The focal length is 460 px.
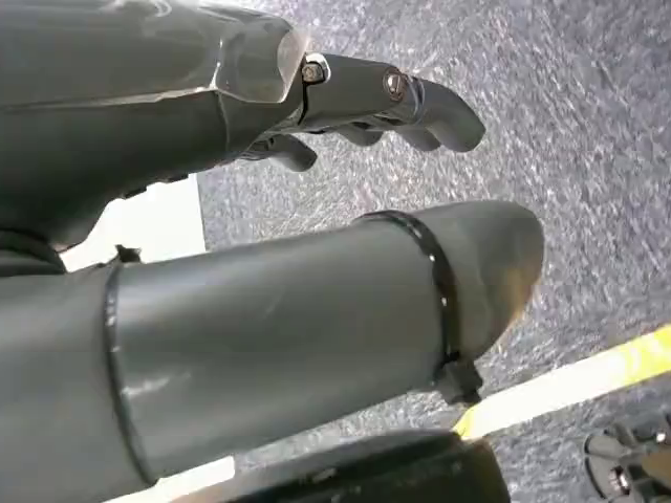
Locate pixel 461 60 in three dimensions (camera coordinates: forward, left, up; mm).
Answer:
(767, -217, 328)

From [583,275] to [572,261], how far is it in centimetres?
2.3

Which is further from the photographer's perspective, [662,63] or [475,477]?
[662,63]

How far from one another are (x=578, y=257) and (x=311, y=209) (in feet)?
1.958

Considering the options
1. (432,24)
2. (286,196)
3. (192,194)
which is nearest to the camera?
(432,24)

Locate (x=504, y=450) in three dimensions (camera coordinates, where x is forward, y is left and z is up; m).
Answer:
(0.606, -0.232, -0.273)

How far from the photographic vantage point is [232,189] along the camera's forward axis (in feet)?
4.378

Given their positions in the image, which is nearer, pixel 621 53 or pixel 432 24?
pixel 621 53

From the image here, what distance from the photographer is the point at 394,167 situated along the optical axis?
0.852m

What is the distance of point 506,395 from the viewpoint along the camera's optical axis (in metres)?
0.617

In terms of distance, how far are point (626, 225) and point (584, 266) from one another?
7.0 cm

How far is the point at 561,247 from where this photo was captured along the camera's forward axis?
0.590 m

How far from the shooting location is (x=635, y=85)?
21.56 inches

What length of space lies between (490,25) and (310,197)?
50.1 centimetres

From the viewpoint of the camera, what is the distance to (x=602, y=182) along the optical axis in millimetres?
562

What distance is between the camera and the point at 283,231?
110.1 centimetres

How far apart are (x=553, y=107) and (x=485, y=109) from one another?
0.370 feet

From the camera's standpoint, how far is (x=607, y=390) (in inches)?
20.47

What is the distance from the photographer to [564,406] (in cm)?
55.6

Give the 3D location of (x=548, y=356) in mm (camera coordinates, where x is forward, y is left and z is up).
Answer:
(581, -281, -139)

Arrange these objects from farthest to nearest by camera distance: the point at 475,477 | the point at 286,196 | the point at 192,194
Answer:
1. the point at 192,194
2. the point at 286,196
3. the point at 475,477

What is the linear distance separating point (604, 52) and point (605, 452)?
1.657 feet

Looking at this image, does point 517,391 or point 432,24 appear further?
point 432,24
